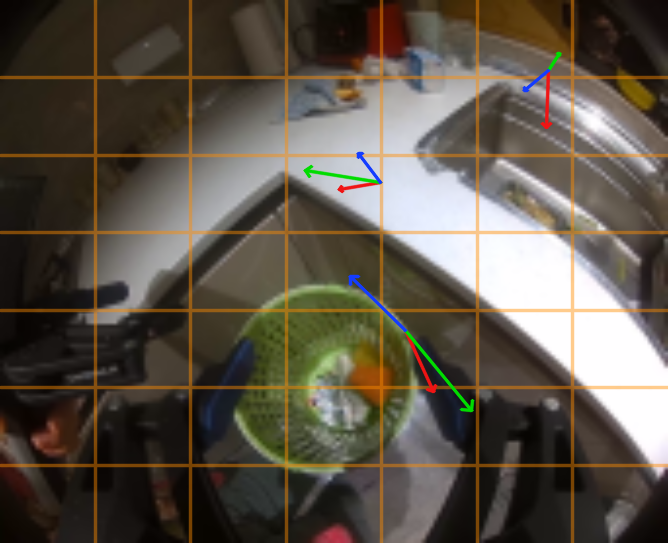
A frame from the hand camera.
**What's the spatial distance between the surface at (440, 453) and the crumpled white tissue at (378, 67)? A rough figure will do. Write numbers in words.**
One hundred fifteen centimetres.

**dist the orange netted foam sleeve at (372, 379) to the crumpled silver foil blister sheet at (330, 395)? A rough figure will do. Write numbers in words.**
Twelve centimetres.

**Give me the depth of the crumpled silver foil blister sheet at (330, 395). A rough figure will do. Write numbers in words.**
Fifty-two centimetres.

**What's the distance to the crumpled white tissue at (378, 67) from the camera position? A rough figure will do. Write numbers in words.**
Thirty-five centimetres.

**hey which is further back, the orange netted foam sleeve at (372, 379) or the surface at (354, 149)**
The orange netted foam sleeve at (372, 379).

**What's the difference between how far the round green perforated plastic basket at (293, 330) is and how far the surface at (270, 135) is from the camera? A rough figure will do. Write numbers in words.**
Ten centimetres.

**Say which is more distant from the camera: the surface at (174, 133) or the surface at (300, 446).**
The surface at (174, 133).

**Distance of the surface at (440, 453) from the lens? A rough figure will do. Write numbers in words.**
Seventy-three centimetres.

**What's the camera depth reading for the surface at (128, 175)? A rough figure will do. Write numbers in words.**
Fifty-one centimetres.

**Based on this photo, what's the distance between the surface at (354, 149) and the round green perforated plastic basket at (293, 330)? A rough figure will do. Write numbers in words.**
Thirty-one centimetres.

